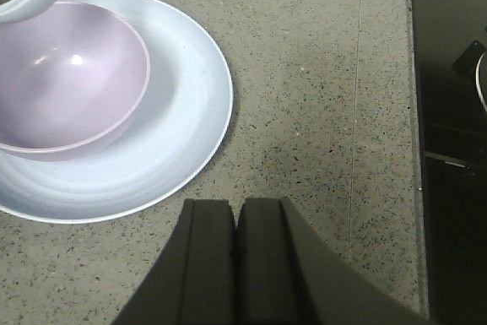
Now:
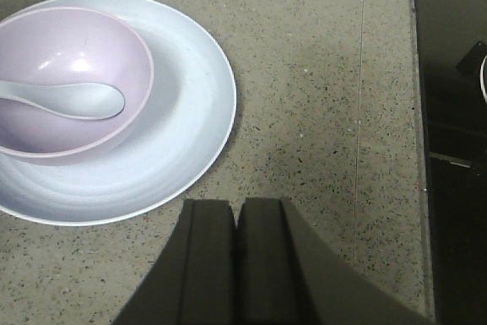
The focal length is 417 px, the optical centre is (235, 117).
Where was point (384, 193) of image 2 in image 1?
[379, 192]
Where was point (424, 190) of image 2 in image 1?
[420, 189]
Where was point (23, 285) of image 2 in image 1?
[17, 283]
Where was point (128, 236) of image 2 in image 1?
[123, 234]
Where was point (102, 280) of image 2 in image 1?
[97, 278]
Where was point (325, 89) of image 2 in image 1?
[321, 87]
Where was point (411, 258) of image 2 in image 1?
[406, 257]
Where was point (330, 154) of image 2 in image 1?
[326, 153]
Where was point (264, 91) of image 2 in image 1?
[261, 89]
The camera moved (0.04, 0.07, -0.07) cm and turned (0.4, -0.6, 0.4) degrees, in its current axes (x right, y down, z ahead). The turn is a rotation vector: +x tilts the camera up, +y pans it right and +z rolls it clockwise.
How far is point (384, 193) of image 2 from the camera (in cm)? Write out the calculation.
Same point in image 1: (379, 192)
Lens distortion: small
Corrected for the turn = (379, 192) rotated by (-0.4, 0.6, -0.4) degrees = (385, 194)
Shift in x = 385 - 384 = 1 px, too small to triangulate
Depth by eye ≈ 34.6 cm
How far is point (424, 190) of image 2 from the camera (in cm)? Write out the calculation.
Same point in image 1: (420, 189)
Lens distortion: small
Corrected for the turn = (420, 189) rotated by (-0.4, 0.6, -0.4) degrees = (426, 191)
Shift in x = 426 - 424 = 2 px, too small to triangulate
Depth by eye ≈ 35.2 cm
